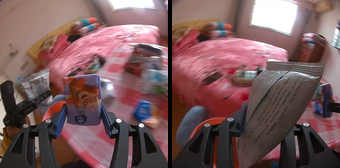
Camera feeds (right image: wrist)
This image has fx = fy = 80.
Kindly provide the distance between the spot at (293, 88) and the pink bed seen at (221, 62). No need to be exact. 67 cm
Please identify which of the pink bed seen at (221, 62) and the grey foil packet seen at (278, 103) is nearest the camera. the grey foil packet
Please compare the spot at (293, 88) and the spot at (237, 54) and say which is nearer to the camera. the spot at (293, 88)
